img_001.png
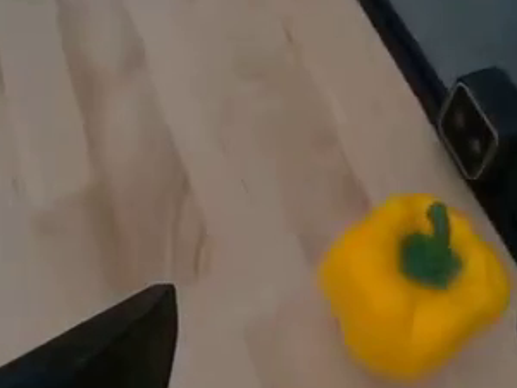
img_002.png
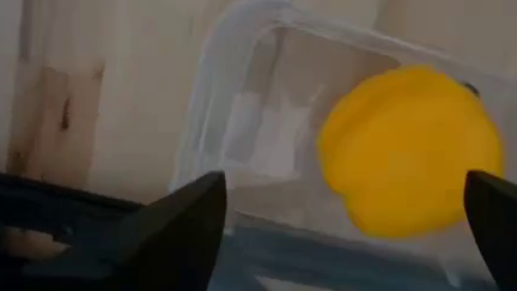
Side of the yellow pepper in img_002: right.
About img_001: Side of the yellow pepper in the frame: right.
